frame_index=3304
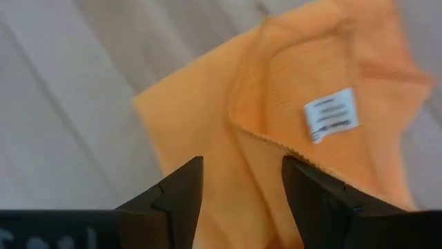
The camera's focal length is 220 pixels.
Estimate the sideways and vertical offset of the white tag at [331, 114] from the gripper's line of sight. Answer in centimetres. Right 4.8 centimetres, up 1.9 centimetres.
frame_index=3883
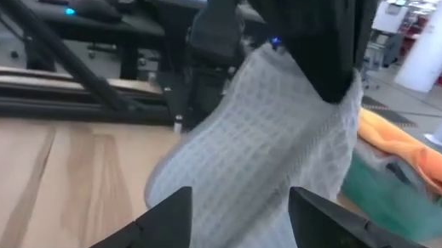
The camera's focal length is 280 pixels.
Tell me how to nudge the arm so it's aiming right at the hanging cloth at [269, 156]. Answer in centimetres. Right 1.5 centimetres, up 0.6 centimetres.
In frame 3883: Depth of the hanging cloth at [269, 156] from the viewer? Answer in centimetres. 13.2 centimetres.
